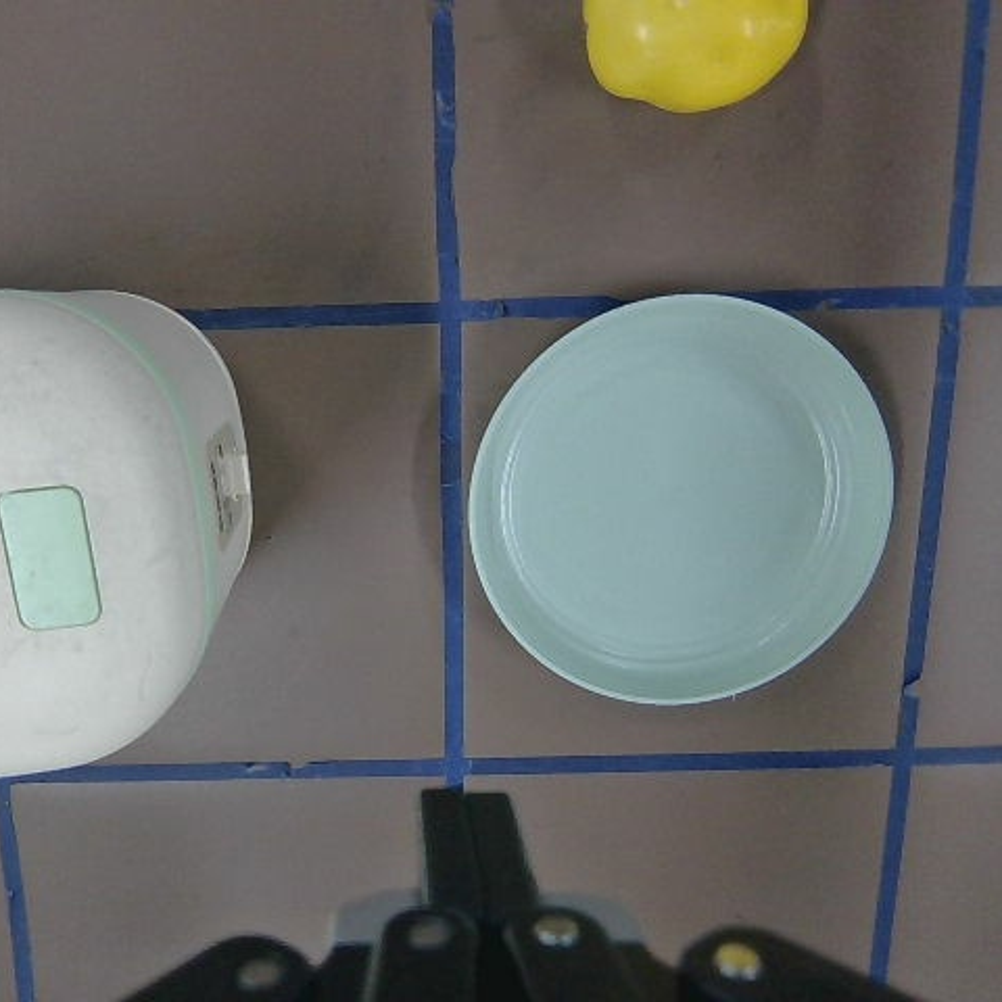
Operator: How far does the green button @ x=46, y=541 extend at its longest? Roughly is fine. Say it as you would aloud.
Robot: Four centimetres.
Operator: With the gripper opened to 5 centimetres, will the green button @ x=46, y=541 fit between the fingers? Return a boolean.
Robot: True
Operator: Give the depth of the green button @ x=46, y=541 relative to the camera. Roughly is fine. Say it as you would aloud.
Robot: Thirty centimetres.
